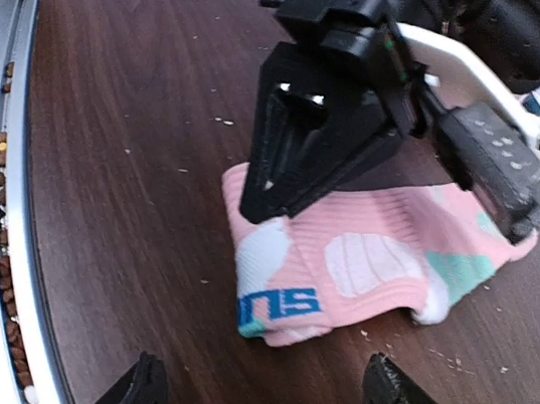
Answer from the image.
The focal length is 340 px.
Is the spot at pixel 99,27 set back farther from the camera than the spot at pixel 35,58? yes
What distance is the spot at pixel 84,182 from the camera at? about 16.1 cm
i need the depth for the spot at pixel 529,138 about 9.1 cm
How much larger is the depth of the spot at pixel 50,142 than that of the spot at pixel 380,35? about 5.5 cm
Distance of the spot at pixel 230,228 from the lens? about 17.8 cm
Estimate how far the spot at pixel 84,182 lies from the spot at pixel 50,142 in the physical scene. about 3.6 cm
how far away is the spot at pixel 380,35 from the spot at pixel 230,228 about 11.8 cm
